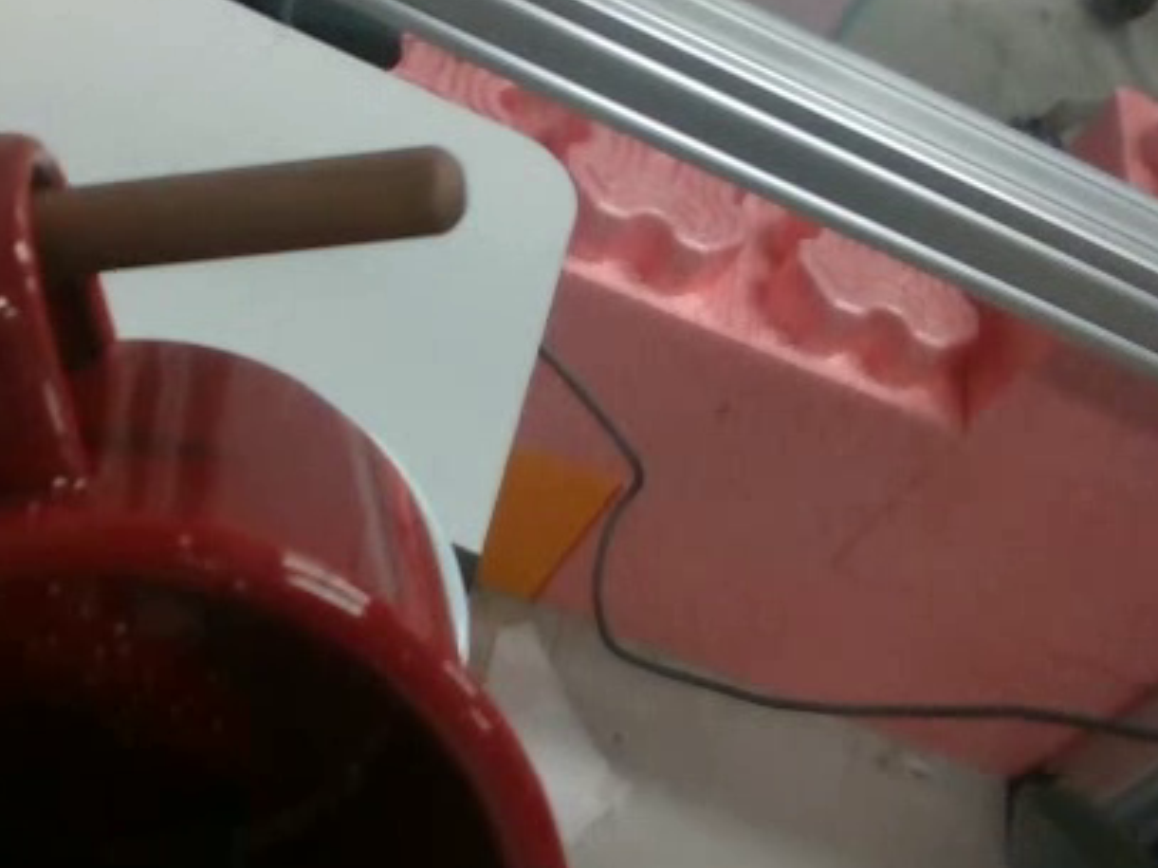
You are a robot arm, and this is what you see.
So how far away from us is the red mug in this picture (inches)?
Depth: 10.3 inches.
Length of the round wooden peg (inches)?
It's 1.8 inches long.
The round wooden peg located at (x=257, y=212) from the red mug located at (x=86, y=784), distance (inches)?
Close to 4.5 inches.
